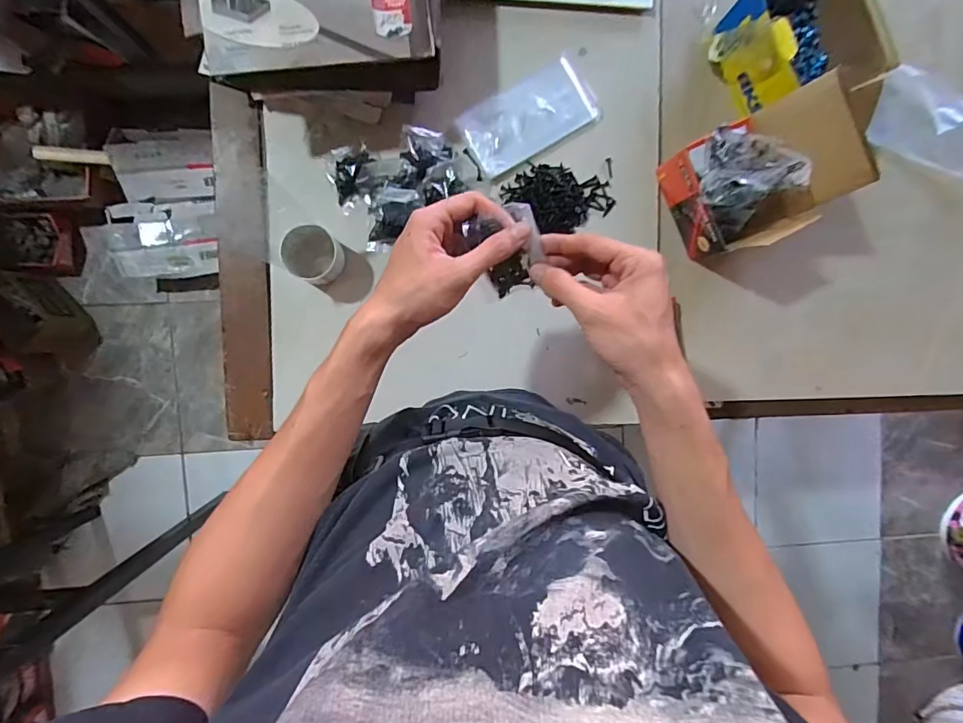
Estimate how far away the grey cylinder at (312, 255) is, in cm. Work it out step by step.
Endpoints: (280, 255), (345, 255)
Actual size ≈ 7.4 cm
Size in the image = 345 − 280 = 65 px
Focal length ≈ 480 px
Distance from the camera = focal length × actual size ÷ size in the image = 480 × 7.4 ÷ 65 = 54.6 cm
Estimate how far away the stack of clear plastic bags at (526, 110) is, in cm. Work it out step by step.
Endpoints: (468, 151), (586, 83)
Actual size ≈ 16.2 cm
Size in the image = √((586 − 468)² + (151 − 83)²) = 136 px
Distance from the camera = focal length × actual size ÷ size in the image = 480 × 16.2 ÷ 136 = 57.2 cm
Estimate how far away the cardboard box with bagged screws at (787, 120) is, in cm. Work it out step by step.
Endpoints: (675, 223), (860, 127)
Actual size ≈ 22.7 cm
Size in the image = √((860 − 675)² + (223 − 127)²) = 208 px
Distance from the camera = focal length × actual size ÷ size in the image = 480 × 22.7 ÷ 208 = 52.4 cm
